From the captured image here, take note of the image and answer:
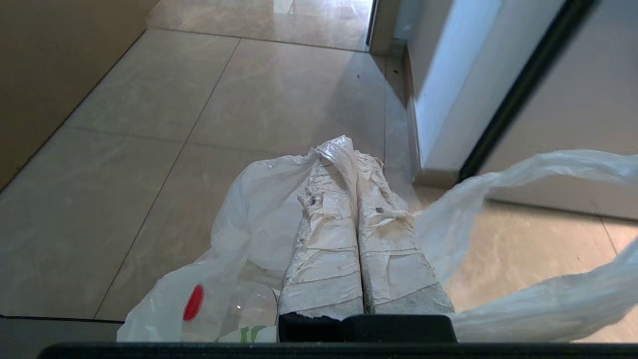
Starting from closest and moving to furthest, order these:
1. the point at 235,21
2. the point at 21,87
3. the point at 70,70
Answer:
the point at 21,87
the point at 70,70
the point at 235,21

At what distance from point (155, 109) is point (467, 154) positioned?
0.969m

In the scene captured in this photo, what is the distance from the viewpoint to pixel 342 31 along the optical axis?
1.432 metres

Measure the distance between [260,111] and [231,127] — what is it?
0.117m

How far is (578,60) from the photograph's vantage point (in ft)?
1.826

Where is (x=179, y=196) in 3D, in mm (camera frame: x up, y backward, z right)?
(-42, -869, -377)

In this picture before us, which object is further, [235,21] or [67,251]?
[235,21]

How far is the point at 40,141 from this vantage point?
930 mm

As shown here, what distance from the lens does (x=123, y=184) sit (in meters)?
0.884

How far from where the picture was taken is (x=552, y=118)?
655 mm

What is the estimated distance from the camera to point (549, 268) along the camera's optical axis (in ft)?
2.616

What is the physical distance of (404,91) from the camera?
119.1cm

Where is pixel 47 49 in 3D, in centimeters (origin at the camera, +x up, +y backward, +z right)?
(37.8, -92.2, -78.4)

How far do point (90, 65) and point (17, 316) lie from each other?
80.1cm

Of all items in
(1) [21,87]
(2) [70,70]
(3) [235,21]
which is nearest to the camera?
(1) [21,87]

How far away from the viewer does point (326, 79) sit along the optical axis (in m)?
1.217

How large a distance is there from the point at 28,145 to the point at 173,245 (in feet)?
1.779

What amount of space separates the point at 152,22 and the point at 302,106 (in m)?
0.845

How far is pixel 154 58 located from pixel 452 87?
3.600 feet

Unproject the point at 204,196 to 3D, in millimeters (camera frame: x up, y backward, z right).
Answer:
(-42, -873, -311)

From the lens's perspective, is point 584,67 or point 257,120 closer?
point 584,67

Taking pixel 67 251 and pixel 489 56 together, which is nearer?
pixel 489 56

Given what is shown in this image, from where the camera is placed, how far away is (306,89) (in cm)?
117.3
